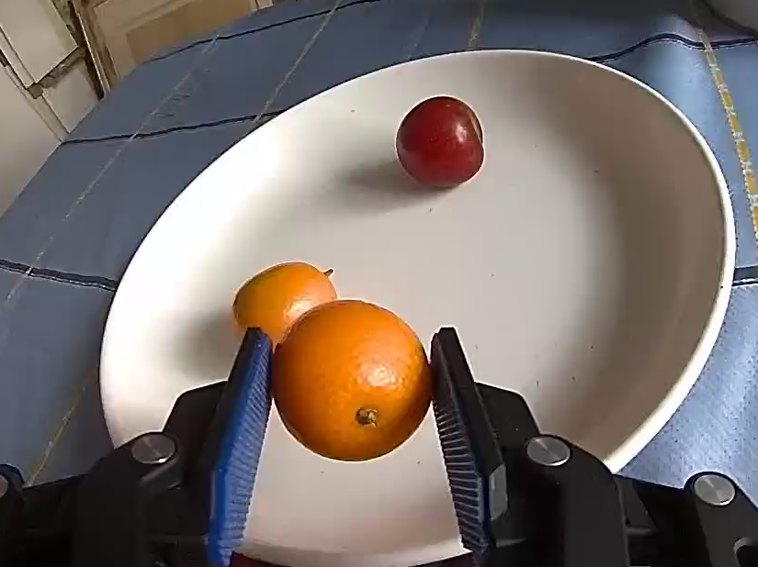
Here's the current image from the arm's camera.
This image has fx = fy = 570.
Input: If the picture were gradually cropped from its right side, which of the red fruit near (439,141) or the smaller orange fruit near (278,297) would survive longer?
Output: the smaller orange fruit
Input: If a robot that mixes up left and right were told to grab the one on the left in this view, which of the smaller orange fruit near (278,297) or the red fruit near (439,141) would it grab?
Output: the red fruit
